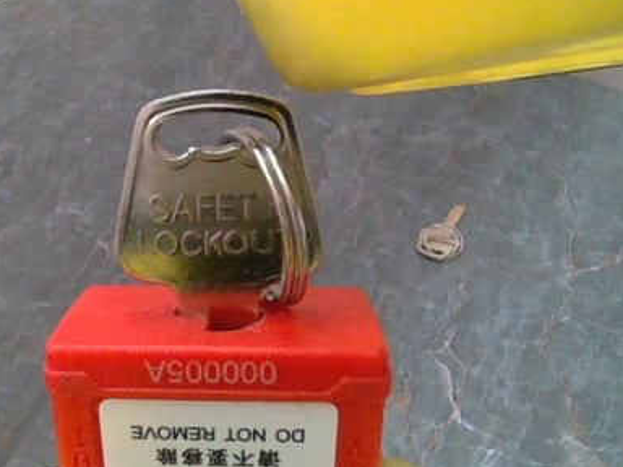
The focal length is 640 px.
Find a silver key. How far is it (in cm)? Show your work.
Position in the image: (218, 219)
Endpoints: (120, 209), (310, 191)
Apparent size = sqrt((310 - 120)**2 + (209 - 191)**2) = 191 px
Real size ~ 2.3 cm
Distance = focal length * real size / apparent size = 640 * 2.3 / 191 = 7.7 cm
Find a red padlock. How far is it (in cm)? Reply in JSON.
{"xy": [221, 449], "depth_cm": 7.1}
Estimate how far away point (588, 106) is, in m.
0.471
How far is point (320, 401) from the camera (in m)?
0.069
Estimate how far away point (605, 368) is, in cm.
31.5
